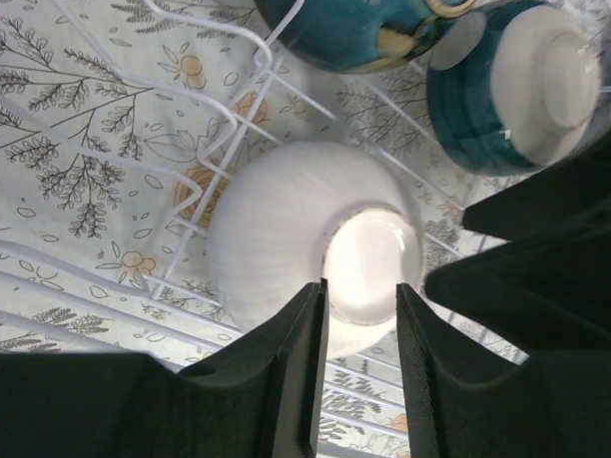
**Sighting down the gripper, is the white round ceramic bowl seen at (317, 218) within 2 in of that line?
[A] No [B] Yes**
[B]

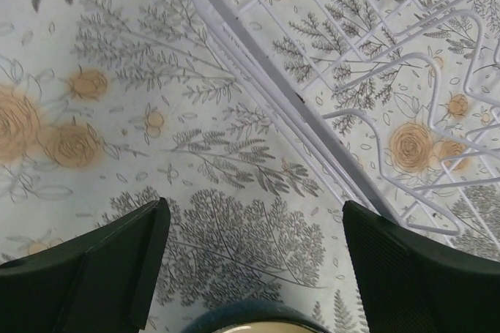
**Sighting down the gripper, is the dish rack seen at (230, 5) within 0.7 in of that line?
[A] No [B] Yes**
[A]

